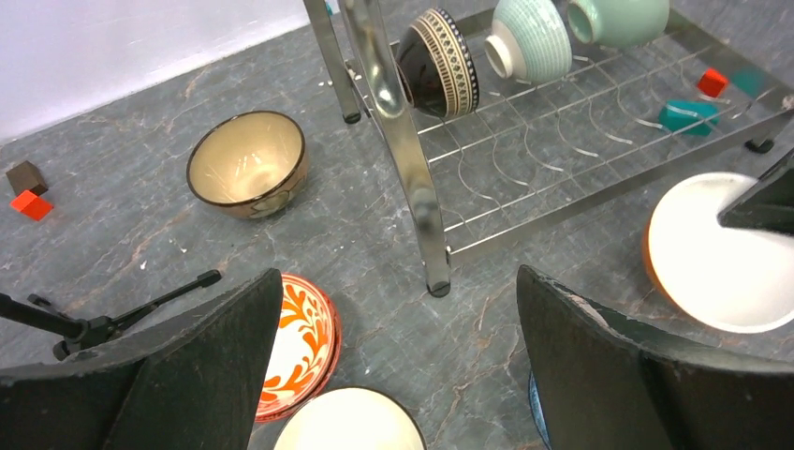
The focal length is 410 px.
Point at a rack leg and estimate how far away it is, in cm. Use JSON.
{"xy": [365, 27], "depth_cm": 20.9}
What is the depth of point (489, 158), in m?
0.468
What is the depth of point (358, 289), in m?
0.406
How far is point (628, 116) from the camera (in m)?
0.473
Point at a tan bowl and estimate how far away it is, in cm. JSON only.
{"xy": [249, 161], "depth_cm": 47.4}
